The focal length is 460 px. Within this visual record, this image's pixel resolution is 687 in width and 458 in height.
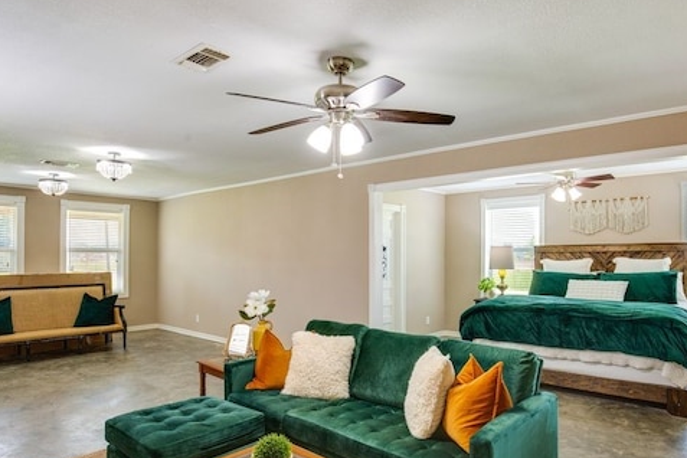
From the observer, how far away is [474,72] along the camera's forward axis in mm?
2870

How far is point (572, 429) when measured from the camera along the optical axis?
3.41 metres

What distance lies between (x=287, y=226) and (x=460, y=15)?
15.3 ft

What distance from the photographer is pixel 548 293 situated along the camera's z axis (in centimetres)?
566

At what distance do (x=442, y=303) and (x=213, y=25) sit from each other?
20.0ft

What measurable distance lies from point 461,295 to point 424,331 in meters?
0.90

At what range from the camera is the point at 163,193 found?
8585 millimetres

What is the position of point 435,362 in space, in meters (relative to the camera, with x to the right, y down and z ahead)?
(0.50, 0.72, 2.41)

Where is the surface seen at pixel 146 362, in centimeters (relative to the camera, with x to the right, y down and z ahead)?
(-255, 175, 621)

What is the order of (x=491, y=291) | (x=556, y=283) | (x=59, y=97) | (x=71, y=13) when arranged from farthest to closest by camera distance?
(x=491, y=291) → (x=556, y=283) → (x=59, y=97) → (x=71, y=13)

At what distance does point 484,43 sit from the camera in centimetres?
248

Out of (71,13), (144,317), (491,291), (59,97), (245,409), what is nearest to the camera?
(71,13)

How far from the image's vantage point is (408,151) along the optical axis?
16.5 feet

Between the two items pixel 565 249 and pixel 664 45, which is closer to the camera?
pixel 664 45

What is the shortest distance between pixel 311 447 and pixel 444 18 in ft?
7.76

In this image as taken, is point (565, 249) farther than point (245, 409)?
Yes

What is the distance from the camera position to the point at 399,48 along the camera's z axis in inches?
101

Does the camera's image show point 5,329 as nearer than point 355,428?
No

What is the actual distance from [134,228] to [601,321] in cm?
806

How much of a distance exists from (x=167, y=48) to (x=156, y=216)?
7218 millimetres

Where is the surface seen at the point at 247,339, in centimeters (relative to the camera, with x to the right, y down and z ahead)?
(-76, 88, 372)

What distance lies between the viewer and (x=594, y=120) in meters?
3.71

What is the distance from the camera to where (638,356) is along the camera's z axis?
384 cm
